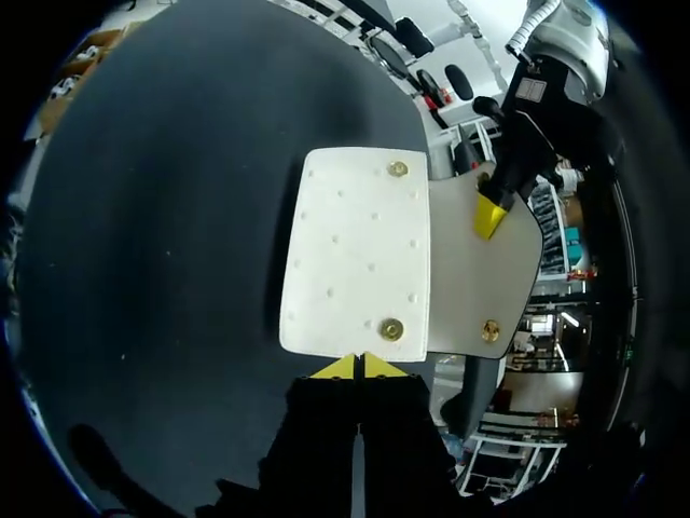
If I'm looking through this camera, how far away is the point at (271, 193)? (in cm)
roughly 22.0 cm
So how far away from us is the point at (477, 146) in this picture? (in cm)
roughly 291.5 cm
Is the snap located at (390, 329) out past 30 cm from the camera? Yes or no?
no
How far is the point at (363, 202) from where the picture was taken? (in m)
roughly 0.196 m
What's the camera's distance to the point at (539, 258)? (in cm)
roughly 13.9 cm
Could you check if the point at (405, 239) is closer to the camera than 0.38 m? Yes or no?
yes
